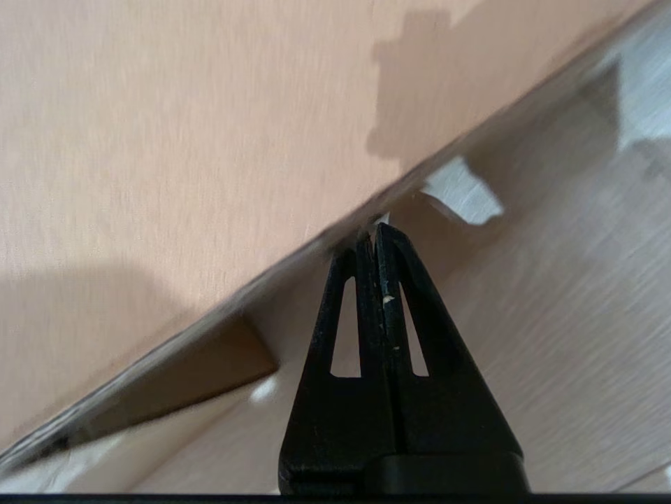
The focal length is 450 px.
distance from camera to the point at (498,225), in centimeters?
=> 15.3
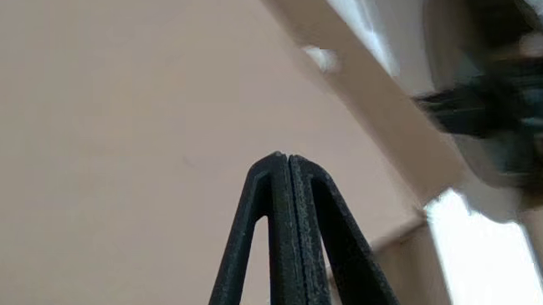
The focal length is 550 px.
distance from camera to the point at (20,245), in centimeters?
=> 20.5
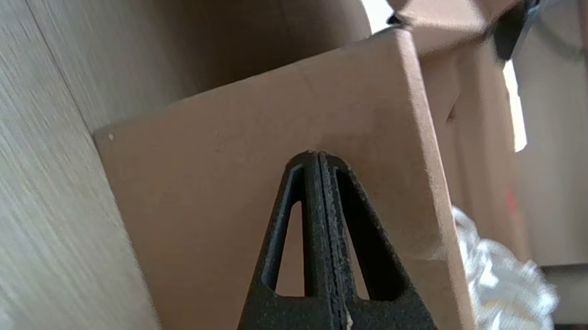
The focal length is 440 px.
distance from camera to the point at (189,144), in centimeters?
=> 17.5
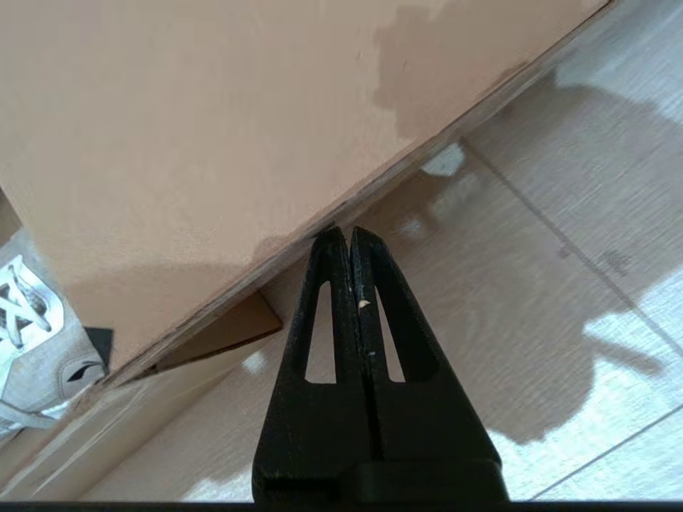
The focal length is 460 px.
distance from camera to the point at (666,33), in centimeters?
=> 18.1
